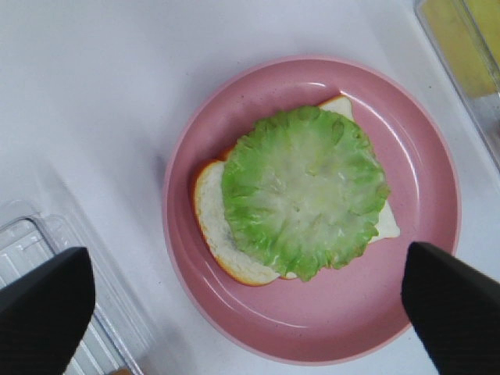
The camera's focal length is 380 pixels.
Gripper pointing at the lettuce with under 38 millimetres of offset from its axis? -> No.
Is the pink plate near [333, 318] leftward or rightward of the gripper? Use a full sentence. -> To center on the pink plate, the arm must translate right.
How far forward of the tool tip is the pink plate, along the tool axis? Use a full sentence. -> The fingertips would come level with the pink plate after a forward move of 128 millimetres.
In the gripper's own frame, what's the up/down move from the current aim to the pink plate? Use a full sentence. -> In the wrist view, the vertical jog that puts the tool tip in line with the pink plate is 133 millimetres down.
